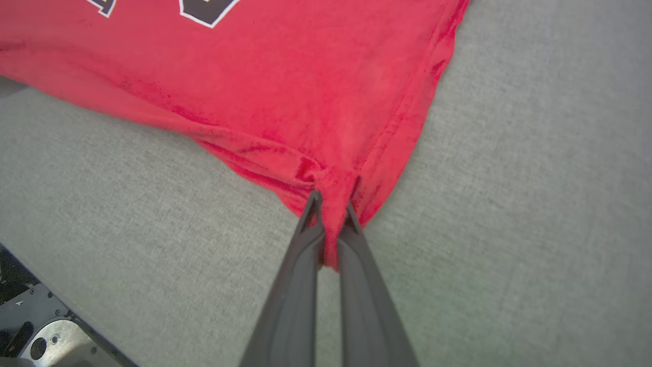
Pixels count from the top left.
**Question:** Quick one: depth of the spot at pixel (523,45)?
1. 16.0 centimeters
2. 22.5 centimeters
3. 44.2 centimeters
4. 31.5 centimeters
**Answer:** 1. 16.0 centimeters

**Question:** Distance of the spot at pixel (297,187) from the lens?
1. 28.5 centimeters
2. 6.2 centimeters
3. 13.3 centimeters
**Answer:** 3. 13.3 centimeters

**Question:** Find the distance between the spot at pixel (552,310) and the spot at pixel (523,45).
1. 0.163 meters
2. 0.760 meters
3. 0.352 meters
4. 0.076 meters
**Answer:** 1. 0.163 meters

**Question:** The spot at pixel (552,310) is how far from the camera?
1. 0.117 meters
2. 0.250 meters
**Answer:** 1. 0.117 meters

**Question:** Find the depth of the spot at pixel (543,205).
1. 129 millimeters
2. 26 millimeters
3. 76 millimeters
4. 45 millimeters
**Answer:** 1. 129 millimeters

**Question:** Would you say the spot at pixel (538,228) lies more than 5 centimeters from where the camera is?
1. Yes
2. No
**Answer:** 1. Yes

